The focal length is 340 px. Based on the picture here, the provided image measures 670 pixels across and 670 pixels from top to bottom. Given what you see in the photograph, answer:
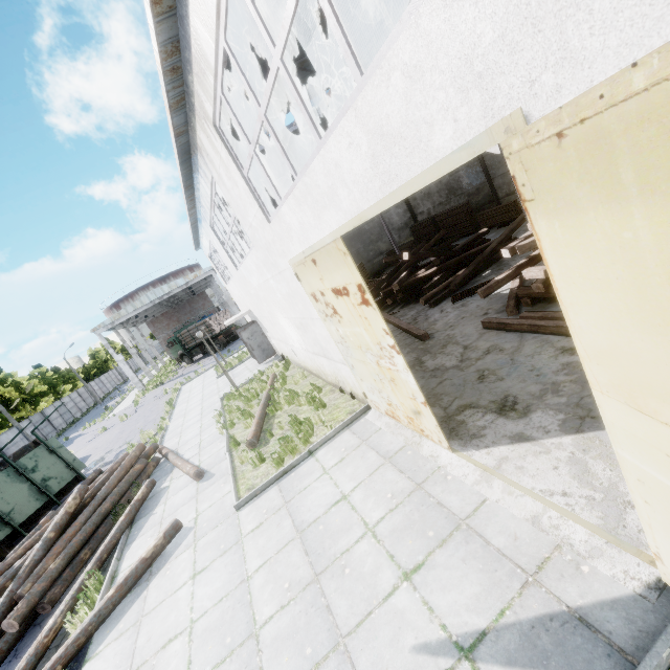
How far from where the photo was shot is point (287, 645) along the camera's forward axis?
4.15 m

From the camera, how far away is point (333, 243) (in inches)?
191

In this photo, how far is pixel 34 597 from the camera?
727 centimetres

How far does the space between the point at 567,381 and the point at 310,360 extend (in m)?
7.78

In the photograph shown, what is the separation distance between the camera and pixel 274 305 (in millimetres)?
11562

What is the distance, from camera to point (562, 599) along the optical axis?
3.21 m

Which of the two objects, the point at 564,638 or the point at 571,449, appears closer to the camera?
the point at 564,638

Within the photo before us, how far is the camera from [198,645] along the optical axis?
479cm

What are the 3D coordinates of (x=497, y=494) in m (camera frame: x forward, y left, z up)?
(4.49, -2.18, -2.14)

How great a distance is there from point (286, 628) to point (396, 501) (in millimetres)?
2200

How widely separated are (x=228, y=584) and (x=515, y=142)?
6.93m

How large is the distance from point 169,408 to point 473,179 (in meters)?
23.9

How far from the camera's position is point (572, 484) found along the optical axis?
4.04m

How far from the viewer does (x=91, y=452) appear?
21500 millimetres

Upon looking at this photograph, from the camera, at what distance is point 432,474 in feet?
17.8

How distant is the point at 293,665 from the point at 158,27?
8844 millimetres

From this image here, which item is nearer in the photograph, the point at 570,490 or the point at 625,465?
the point at 625,465

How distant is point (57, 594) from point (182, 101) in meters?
11.3

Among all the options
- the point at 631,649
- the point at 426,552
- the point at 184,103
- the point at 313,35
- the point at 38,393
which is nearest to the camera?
the point at 631,649

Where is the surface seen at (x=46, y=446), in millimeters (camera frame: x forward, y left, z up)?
(14812, 12753, -4930)

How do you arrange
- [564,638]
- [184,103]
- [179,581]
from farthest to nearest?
1. [184,103]
2. [179,581]
3. [564,638]

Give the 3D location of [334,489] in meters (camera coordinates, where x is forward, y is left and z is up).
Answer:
(6.32, 0.01, -2.91)

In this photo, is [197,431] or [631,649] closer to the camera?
[631,649]
